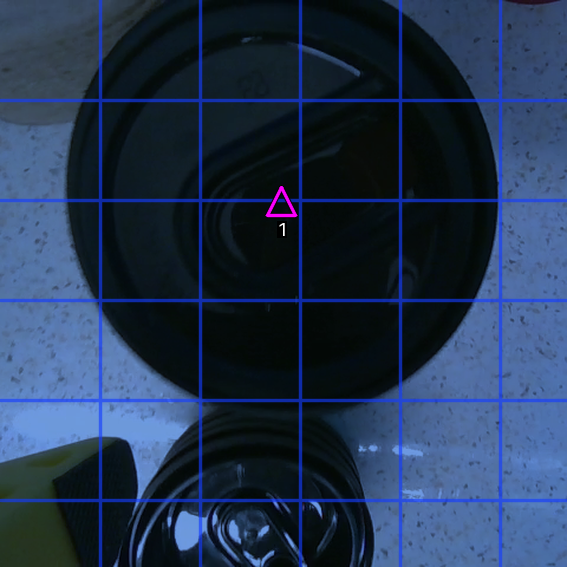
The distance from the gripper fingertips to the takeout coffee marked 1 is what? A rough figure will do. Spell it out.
five centimetres

